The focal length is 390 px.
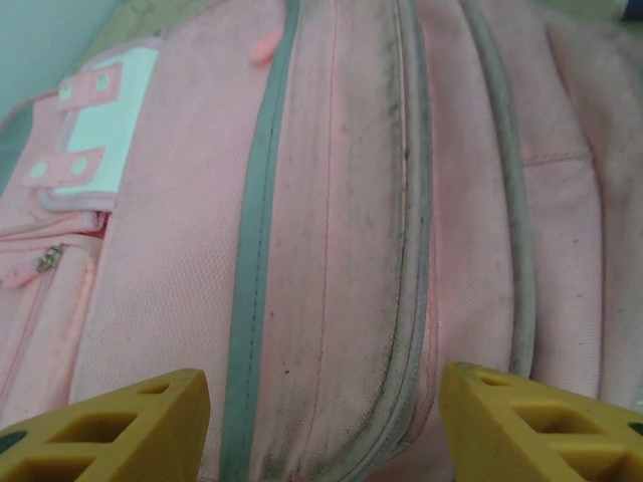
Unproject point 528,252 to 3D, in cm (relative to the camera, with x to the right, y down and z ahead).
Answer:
(6.3, 0.4, 11.6)

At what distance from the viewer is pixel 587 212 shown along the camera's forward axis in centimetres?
12.4

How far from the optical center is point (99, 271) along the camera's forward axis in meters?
0.177

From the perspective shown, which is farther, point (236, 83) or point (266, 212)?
point (236, 83)

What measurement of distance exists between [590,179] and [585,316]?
46mm

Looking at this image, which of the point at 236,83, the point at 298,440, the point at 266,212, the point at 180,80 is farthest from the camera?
the point at 180,80

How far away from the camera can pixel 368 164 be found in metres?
0.128

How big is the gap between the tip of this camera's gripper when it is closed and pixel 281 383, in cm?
2.4

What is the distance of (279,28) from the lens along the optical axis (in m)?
0.181

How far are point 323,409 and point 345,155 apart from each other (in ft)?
0.260

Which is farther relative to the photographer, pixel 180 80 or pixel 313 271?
pixel 180 80

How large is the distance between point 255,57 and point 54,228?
0.145 metres

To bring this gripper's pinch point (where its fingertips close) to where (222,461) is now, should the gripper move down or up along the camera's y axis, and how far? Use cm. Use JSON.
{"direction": "down", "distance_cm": 3.1}

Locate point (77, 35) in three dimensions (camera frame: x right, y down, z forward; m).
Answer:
(-0.335, -0.283, 0.541)

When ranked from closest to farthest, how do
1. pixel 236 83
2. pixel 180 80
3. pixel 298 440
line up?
pixel 298 440
pixel 236 83
pixel 180 80

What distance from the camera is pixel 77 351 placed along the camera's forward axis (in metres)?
0.172

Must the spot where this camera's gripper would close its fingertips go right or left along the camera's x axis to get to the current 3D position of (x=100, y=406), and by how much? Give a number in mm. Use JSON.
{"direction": "left", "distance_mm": 41}

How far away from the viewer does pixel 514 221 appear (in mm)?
119

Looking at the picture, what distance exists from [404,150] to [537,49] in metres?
0.072

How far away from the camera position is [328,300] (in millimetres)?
117

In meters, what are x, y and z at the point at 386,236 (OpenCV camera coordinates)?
(0.020, -0.001, 0.116)

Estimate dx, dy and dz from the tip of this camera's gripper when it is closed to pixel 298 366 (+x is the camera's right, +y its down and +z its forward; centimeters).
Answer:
(-0.6, 0.3, 2.0)

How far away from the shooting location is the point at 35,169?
246mm

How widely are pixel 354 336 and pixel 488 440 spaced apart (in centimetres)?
4.7

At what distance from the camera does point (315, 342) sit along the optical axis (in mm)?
114

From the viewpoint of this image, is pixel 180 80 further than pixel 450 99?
Yes

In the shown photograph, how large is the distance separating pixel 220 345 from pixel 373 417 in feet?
0.191
